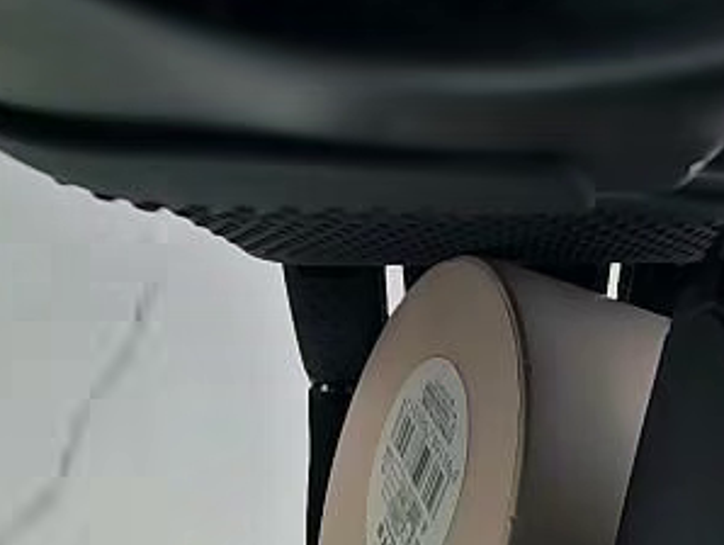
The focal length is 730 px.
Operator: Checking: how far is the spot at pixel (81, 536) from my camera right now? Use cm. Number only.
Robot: 64.5
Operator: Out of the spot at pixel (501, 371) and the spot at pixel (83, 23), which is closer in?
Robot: spot at pixel (83, 23)
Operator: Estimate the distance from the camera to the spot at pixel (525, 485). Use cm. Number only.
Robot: 8.1
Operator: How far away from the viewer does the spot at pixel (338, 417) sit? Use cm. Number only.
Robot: 14.9
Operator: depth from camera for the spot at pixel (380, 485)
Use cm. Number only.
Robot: 11.3
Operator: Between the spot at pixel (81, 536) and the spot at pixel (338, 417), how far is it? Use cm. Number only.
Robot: 57.8
